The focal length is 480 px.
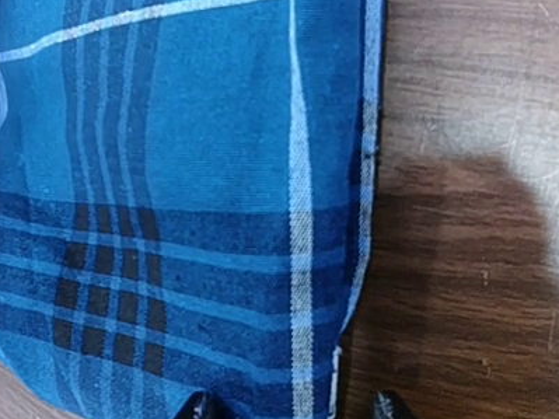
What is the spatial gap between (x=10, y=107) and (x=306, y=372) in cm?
11.2

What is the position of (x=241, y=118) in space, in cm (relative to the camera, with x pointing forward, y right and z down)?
(8.8, -0.7, -1.7)

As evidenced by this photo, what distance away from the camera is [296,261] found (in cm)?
8.1

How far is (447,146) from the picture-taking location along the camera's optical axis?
0.307 feet

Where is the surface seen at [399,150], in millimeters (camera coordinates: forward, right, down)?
(98, 26, -12)

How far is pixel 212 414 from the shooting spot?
9.0 cm

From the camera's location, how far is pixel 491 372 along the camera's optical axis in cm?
8.8

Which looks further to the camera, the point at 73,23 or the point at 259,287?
the point at 73,23

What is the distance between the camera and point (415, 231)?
9.6 centimetres

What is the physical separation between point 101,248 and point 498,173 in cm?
9.1

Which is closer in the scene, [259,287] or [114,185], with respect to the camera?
[259,287]

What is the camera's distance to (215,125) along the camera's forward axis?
91 mm

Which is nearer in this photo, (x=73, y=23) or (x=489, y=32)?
(x=489, y=32)

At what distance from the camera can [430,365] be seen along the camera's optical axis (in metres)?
0.09

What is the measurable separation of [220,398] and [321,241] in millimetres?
39

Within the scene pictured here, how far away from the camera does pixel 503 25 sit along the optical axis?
0.09 m

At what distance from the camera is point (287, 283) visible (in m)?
0.08

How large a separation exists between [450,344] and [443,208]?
28 millimetres

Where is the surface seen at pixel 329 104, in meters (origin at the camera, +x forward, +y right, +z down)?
(0.081, 0.009, -0.018)

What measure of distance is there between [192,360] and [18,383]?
0.11 metres
